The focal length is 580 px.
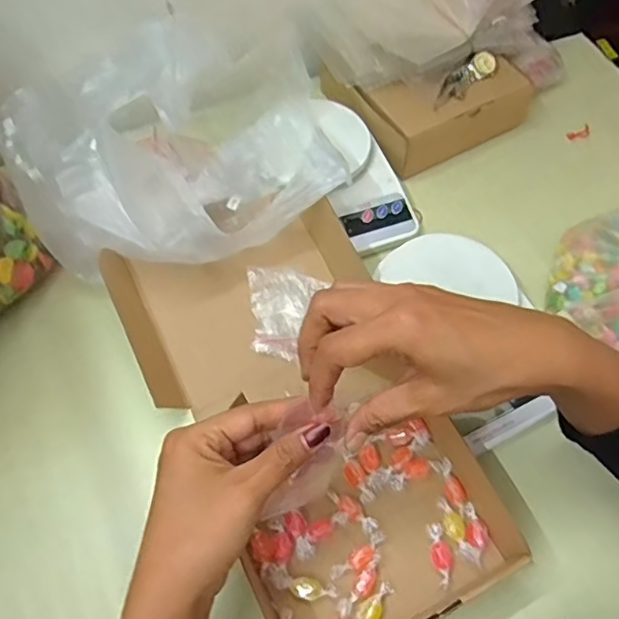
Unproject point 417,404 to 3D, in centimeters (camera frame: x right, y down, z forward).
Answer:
(5.8, 5.1, 30.5)

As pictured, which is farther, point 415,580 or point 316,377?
point 415,580

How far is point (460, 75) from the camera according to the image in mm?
554

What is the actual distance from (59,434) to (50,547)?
8.3 cm

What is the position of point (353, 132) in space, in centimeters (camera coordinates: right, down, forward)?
(4.4, -17.0, 55.8)

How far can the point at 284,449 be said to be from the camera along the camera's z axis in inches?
12.63

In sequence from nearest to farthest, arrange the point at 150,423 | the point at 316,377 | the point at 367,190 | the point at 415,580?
the point at 316,377 → the point at 415,580 → the point at 150,423 → the point at 367,190

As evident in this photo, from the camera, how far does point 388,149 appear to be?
558 mm

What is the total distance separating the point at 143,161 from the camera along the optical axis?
447 mm

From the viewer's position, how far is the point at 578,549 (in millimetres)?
396

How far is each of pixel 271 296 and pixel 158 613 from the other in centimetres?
26.2

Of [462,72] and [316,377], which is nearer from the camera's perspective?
[316,377]

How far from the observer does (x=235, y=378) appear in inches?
18.29

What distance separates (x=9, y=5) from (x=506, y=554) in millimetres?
574

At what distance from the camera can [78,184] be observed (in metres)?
0.450

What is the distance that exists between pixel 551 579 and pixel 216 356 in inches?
11.85

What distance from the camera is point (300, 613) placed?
1.239 ft

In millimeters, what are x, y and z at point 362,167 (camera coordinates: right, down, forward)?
(51, -133, 542)

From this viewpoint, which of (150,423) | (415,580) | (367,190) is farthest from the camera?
(367,190)

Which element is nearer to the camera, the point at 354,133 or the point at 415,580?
the point at 415,580

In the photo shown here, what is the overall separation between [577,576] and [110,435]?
359mm

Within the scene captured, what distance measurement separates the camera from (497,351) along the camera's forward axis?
0.285 metres

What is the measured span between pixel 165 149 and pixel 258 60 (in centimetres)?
12.7
